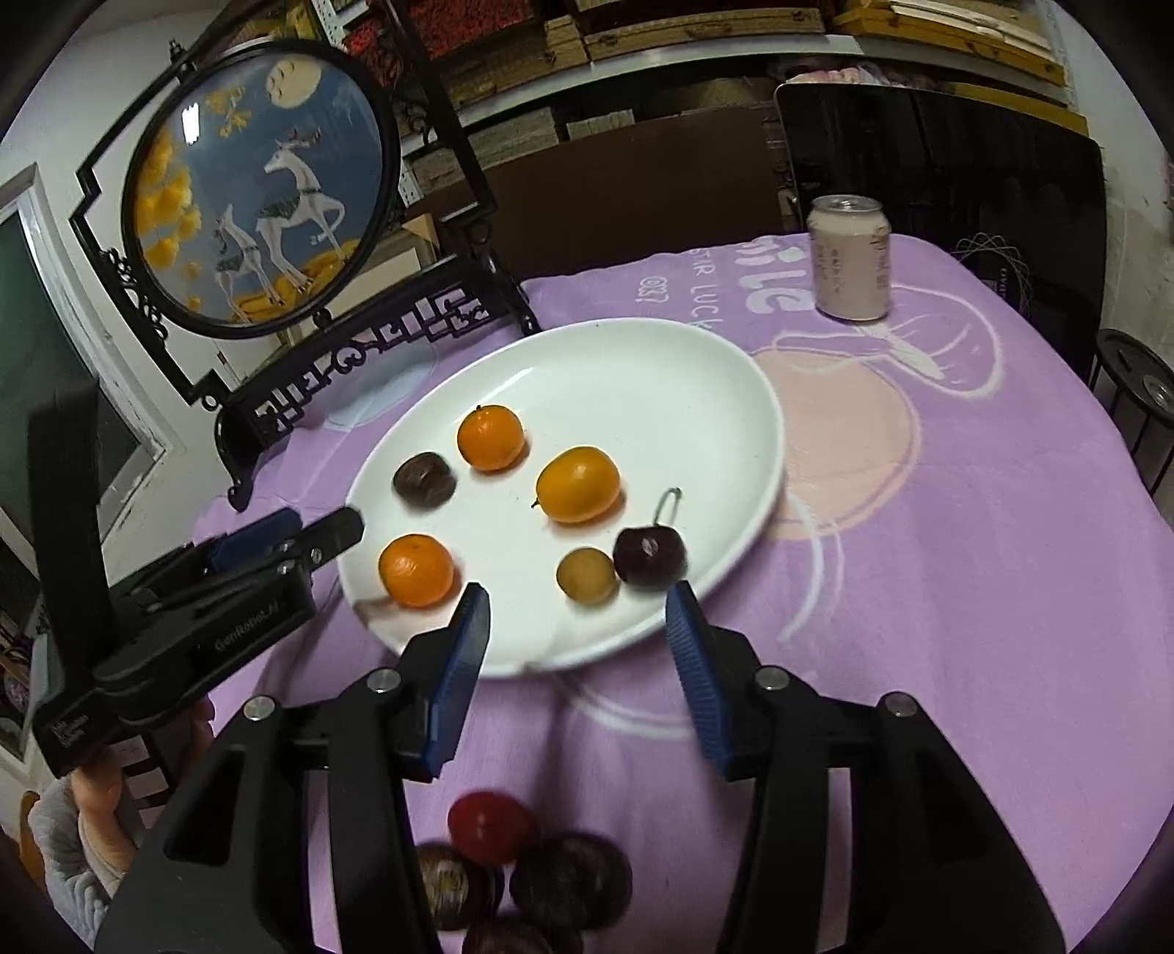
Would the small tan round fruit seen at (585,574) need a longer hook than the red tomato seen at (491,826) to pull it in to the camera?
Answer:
Yes.
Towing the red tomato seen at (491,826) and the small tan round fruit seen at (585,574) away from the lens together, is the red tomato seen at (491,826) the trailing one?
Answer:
Yes.
